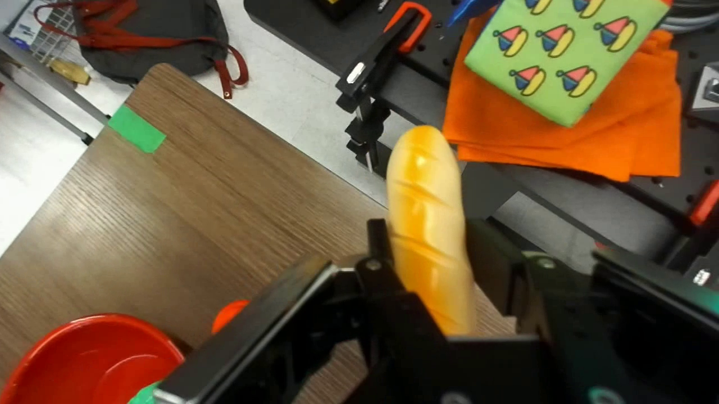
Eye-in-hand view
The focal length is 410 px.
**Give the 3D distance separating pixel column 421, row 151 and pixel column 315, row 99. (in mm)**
1025 mm

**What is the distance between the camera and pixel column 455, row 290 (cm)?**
14.3 cm

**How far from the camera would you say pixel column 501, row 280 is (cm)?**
13.4 cm

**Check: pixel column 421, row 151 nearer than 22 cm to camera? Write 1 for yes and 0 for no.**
1

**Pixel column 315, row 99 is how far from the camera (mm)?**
1139 mm

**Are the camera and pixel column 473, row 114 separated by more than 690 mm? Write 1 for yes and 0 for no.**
0

